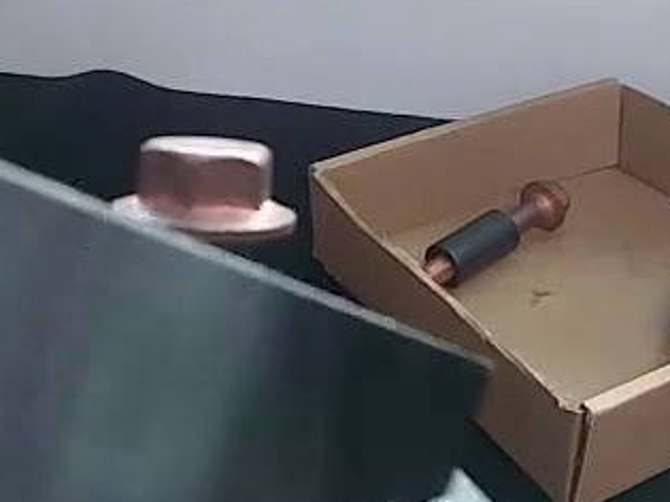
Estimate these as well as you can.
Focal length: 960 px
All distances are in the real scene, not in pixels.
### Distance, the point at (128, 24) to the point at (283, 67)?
9.1 centimeters

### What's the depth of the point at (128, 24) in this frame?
51.1 centimeters

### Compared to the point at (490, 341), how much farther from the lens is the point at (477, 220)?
9.0 centimeters

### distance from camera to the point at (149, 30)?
50.9 centimeters

